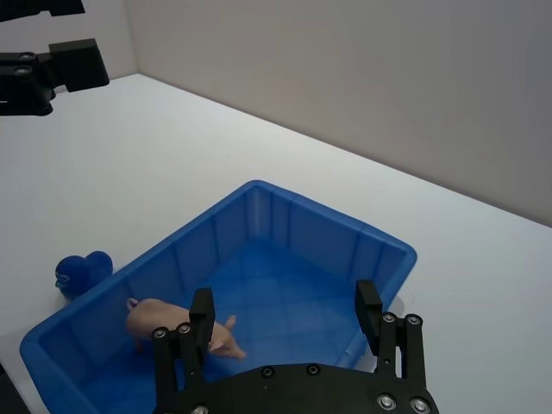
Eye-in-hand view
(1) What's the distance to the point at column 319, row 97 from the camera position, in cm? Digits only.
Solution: 55.3
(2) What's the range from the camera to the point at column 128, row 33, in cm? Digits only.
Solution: 77.7
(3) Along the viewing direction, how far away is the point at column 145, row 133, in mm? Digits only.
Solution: 581
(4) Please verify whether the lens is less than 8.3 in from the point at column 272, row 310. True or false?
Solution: false
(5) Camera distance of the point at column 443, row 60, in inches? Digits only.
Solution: 16.4
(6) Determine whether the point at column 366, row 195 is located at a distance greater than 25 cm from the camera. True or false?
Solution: true
